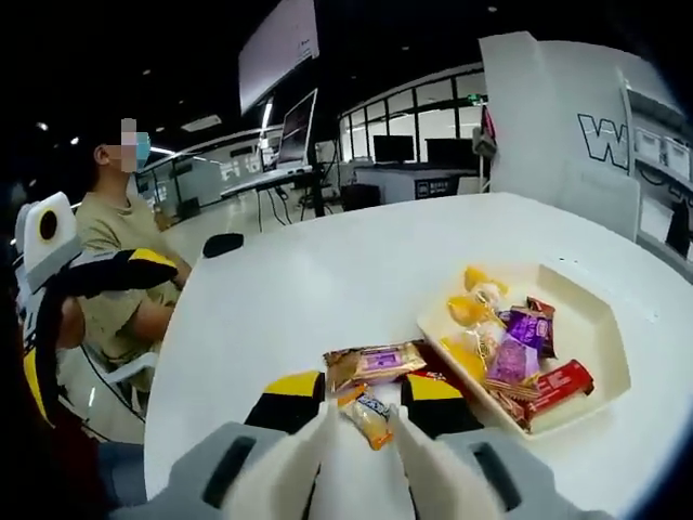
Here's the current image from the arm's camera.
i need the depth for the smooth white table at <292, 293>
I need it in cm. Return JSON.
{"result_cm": 27.5}
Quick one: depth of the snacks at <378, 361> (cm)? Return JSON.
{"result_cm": 15.4}
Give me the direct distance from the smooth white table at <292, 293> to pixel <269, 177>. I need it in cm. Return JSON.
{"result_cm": 46.3}
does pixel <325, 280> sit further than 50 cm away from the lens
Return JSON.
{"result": false}
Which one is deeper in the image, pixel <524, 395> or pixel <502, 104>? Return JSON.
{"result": "pixel <502, 104>"}
